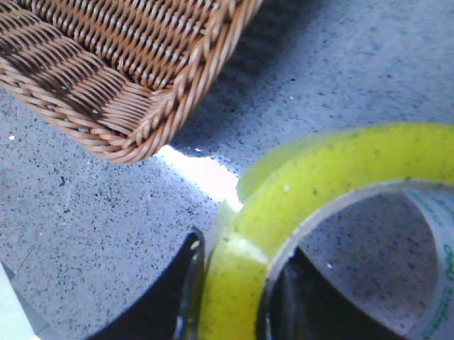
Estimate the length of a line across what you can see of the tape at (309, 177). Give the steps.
True size ≈ 6.7 cm
Opposite edges: (203, 290), (419, 123)
Size in pixels = √((419 − 203)² + (290 − 123)²) = 273 px
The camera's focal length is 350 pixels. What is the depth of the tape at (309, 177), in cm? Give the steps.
Distance from the camera = focal length × true size ÷ size in pixels = 350 × 6.7 ÷ 273 = 8.6 cm
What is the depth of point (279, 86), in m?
0.23
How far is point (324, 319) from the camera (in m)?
0.07
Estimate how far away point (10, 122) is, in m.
0.28
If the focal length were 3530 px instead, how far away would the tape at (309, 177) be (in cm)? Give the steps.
Distance from the camera = focal length × true size ÷ size in pixels = 3530 × 6.7 ÷ 273 = 86.6 cm
